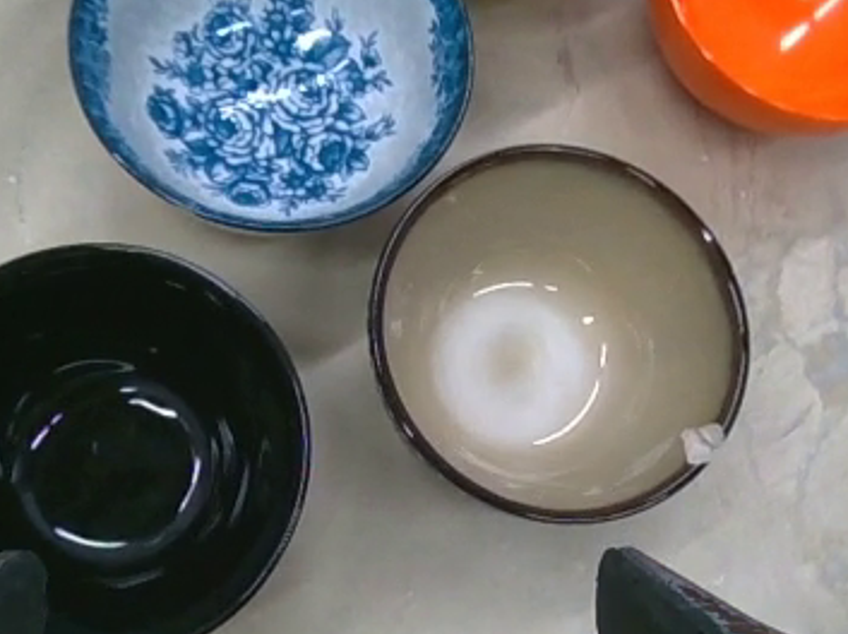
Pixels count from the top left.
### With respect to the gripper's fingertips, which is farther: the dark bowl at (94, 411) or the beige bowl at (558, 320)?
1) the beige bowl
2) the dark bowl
1)

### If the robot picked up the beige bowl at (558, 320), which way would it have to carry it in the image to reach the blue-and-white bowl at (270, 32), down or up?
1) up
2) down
1)

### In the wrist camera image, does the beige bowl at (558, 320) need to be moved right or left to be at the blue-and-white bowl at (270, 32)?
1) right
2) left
2)

